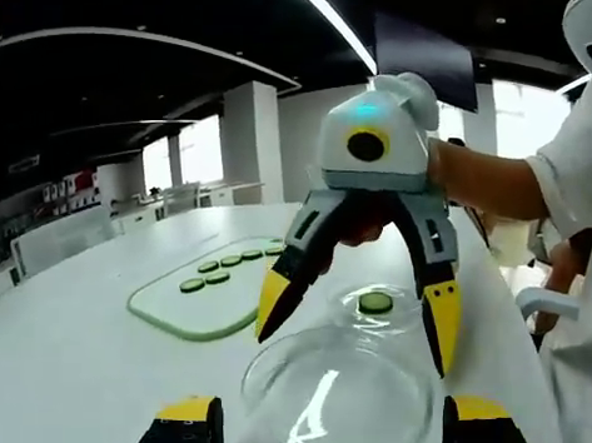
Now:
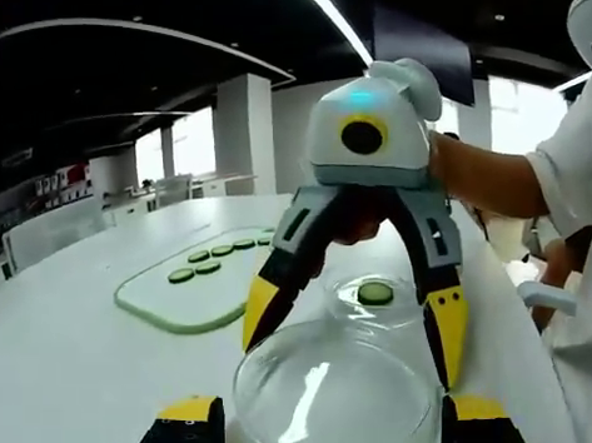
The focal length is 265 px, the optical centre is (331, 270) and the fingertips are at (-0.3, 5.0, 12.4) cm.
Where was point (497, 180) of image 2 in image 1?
[499, 184]
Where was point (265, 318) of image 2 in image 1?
[276, 309]
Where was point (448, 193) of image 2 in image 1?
[448, 197]
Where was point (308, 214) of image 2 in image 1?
[318, 216]
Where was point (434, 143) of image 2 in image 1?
[435, 150]
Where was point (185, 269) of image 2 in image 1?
[196, 279]
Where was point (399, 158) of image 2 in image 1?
[401, 164]
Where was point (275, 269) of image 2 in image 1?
[287, 265]
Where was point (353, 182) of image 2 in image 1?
[359, 186]
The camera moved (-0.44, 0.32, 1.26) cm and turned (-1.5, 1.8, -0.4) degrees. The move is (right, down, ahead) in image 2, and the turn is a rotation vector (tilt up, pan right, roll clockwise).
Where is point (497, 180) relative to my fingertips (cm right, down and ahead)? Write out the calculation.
Same point in image 1: (499, 184)
Lens distortion: too large to triangulate
Depth: about 22.4 cm
Right of the camera: about 17.2 cm
Down from the camera: about -9.3 cm
From the fingertips = (right, down, depth) - fingertips = (17.2, -9.3, 22.4) - (-0.3, 5.0, 12.4) = (17.5, -14.3, 10.0) cm
Between the fingers? no
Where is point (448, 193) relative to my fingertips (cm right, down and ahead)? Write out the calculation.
Same point in image 1: (448, 197)
Lens distortion: too large to triangulate
Depth: about 24.1 cm
Right of the camera: about 11.9 cm
Down from the camera: about -7.8 cm
From the fingertips = (right, down, depth) - fingertips = (11.9, -7.8, 24.1) - (-0.3, 5.0, 12.4) = (12.2, -12.8, 11.7) cm
Between the fingers? no
